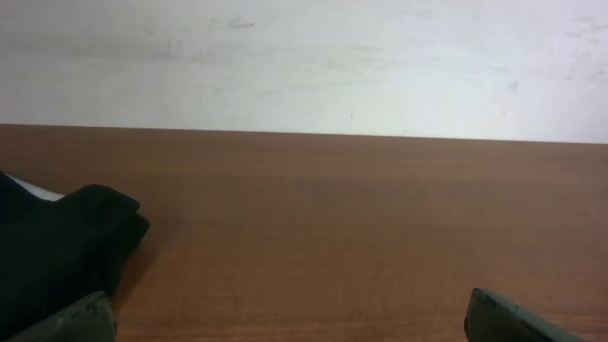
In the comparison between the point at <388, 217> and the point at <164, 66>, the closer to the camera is the point at <388, 217>.
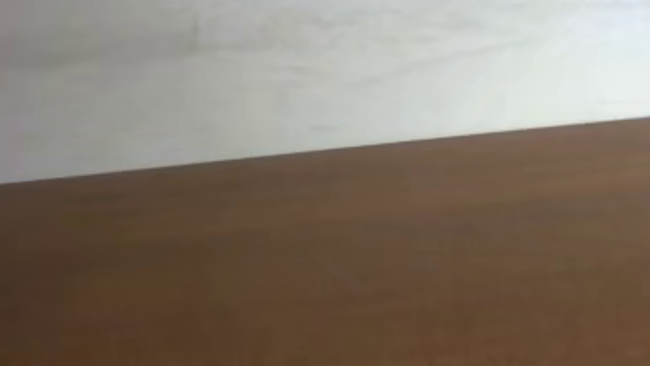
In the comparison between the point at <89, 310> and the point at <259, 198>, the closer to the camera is the point at <89, 310>.
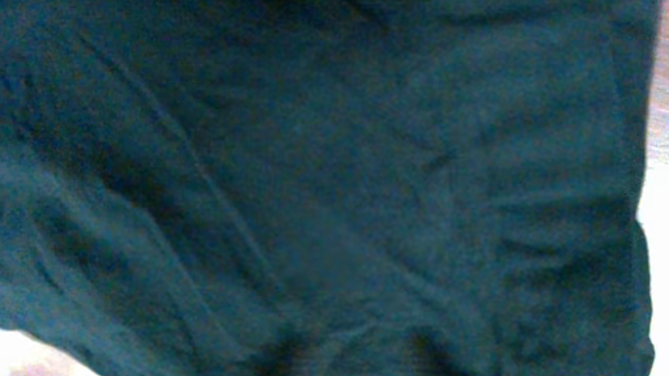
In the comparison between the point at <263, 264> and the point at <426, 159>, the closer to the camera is the point at <426, 159>.
